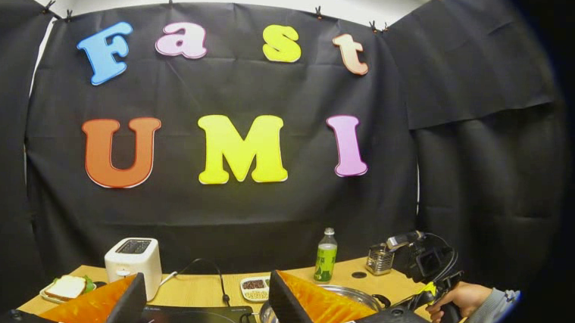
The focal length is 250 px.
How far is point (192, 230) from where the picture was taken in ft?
2.536

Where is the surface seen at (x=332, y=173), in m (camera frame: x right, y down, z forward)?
(0.186, 0.053, 0.970)

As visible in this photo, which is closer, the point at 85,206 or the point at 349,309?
the point at 349,309

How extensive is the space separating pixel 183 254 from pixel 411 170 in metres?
1.056

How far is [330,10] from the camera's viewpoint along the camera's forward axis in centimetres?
121.4

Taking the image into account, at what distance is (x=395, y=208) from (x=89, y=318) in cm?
110.7

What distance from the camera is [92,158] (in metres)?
0.650

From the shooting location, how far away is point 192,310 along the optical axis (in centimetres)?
40.2

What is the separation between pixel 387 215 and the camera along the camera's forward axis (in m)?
0.980

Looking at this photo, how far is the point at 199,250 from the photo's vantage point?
30.31 inches

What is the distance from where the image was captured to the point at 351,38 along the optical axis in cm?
109.8

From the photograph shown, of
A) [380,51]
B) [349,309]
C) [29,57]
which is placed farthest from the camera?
[380,51]

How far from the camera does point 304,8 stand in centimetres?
120.2

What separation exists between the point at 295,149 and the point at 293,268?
53.4cm

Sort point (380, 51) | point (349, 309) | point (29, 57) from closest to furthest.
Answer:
point (349, 309), point (29, 57), point (380, 51)

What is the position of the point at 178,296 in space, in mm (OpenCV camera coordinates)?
(-266, 424, 511)

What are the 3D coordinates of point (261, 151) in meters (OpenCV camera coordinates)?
(-0.096, -0.042, 0.906)

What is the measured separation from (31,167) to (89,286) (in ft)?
1.942

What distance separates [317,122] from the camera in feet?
3.245

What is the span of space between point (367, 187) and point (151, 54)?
1092 mm

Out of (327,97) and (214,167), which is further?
(327,97)

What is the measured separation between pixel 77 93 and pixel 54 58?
29.3cm
